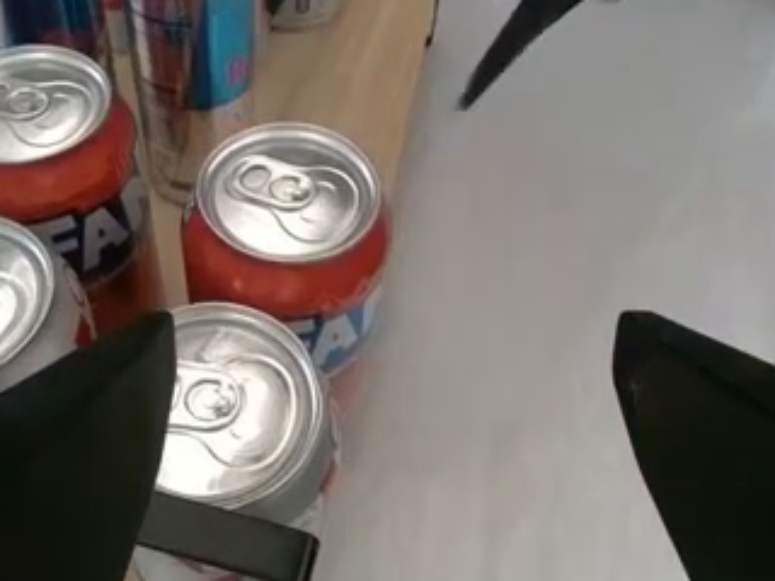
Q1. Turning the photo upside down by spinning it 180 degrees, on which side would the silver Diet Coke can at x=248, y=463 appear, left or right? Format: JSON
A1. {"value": "right"}

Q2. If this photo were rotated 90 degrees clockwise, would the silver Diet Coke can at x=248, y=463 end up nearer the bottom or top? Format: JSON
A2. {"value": "top"}

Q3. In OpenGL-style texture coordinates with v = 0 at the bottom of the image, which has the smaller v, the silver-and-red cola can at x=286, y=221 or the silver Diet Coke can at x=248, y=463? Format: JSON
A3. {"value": "the silver Diet Coke can"}

